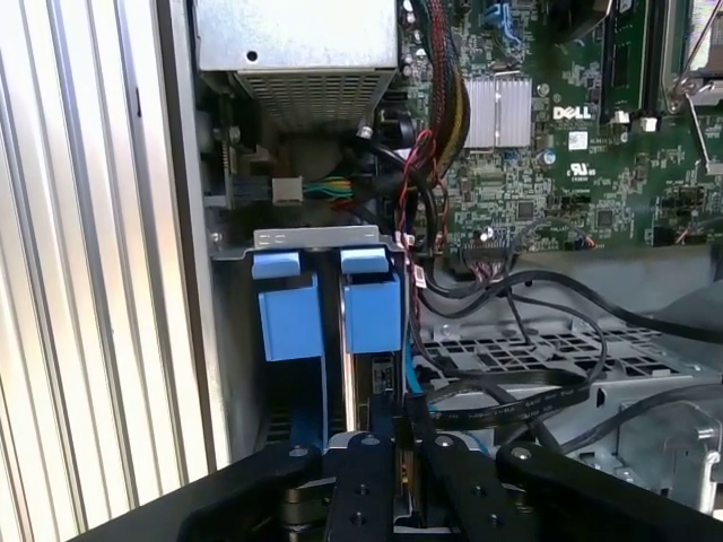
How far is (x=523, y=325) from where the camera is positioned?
33.1 cm

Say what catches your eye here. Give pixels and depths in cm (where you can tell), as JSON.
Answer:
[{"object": "blue carrier", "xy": [371, 316], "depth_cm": 16.4}, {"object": "motherboard", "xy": [565, 157], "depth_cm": 29.9}, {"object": "flat black disk wire", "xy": [515, 409]}]

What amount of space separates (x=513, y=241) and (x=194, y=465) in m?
0.285

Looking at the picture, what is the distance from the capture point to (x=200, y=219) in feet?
0.467

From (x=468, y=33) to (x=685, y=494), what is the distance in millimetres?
273

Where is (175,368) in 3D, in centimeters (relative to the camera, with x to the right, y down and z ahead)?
(-13.5, 6.7, 32.4)

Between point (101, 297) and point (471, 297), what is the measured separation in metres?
0.260

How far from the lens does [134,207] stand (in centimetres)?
30.4

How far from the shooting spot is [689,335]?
0.259 metres

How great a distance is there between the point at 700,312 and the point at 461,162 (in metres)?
0.167

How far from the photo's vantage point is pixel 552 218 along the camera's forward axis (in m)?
0.306

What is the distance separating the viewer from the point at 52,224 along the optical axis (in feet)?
0.981

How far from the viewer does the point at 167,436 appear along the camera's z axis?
1.082 ft

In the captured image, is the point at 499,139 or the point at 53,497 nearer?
the point at 499,139

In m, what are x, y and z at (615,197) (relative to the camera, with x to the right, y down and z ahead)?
(0.177, -0.056, 0.308)

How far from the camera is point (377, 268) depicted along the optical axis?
0.521 feet

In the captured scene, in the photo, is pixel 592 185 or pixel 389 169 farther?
pixel 592 185

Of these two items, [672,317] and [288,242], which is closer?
[288,242]
